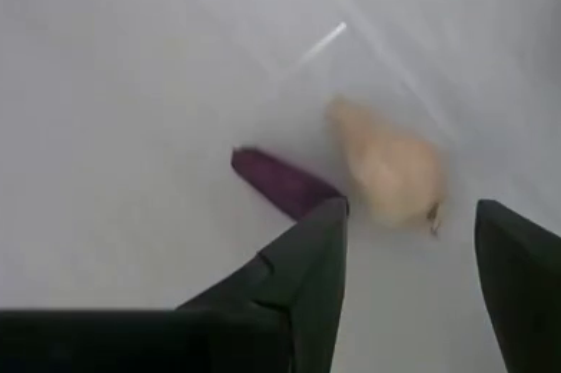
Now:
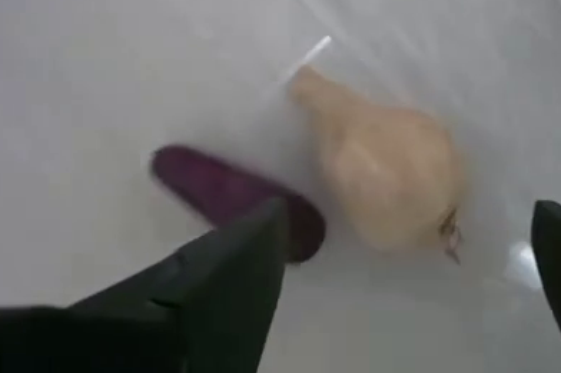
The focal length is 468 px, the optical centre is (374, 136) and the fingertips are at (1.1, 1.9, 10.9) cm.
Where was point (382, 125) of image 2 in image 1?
[392, 145]
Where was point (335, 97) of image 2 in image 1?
[360, 120]
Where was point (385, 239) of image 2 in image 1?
[390, 221]
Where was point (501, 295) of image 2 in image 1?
[467, 263]
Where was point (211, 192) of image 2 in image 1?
[274, 184]
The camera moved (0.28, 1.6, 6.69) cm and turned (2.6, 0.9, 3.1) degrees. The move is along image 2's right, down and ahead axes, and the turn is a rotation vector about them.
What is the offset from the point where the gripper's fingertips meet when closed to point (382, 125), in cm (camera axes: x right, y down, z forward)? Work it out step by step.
Match in image 1: (392, 145)
Lens distortion: small
With the camera's turn undone = (392, 145) rotated by (-2.6, -0.9, -3.1) degrees = (386, 165)
Disparity in y = 165 - 125 = 40 px
Pixels from centre = 165 - 136 = 29 px
Depth = (focal length * move down - pixels from centre * move ahead) / disparity = (468 * 1.6 - 29 * 6.69) / 40 = (748.8 - 194.01) / 40 = 554.79 / 40 = 13.9 cm
Right of the camera = (x - centre x) * depth / focal length = (382 - 374) * 13.9 / 468 = 0.2 cm
Down from the camera = (y - centre y) * depth / focal length = (125 - 136) * 13.9 / 468 = -0.3 cm
Offset = (right, down, depth) - fingertips = (0.2, -0.3, 13.9) - (1.1, 1.9, 10.9) = (-0.9, -2.2, 3.0) cm
Is that point where the fingertips would close? no
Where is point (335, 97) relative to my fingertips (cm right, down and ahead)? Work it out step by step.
Match in image 1: (360, 120)
Lens distortion: small
With the camera's turn undone = (360, 120) rotated by (-2.6, -0.9, -3.1) degrees = (352, 142)
Disparity in y = 142 - 97 = 45 px
Pixels from centre = 142 - 136 = 6 px
Depth = (focal length * move down - pixels from centre * move ahead) / disparity = (468 * 1.6 - 6 * 6.69) / 45 = (748.8 - 40.14) / 45 = 708.66 / 45 = 15.7 cm
Right of the camera = (x - centre x) * depth / focal length = (335 - 374) * 15.7 / 468 = -1.3 cm
Down from the camera = (y - centre y) * depth / focal length = (97 - 136) * 15.7 / 468 = -1.3 cm
Offset = (right, down, depth) - fingertips = (-1.3, -1.3, 15.7) - (1.1, 1.9, 10.9) = (-2.4, -3.2, 4.8) cm
Is that point where the fingertips would close? no
